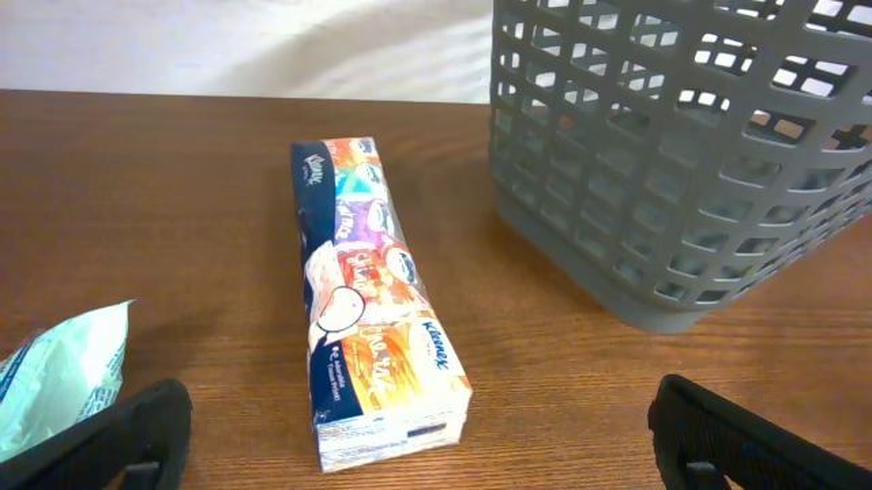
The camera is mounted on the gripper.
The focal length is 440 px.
Using column numbers that increase to the right, is the column of the long Kleenex tissue multipack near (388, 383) the bigger number compared with the pale green wipes pack?
yes
For the pale green wipes pack to be deleted by the crop, which half of the frame should be trimmed off, right or left?
left
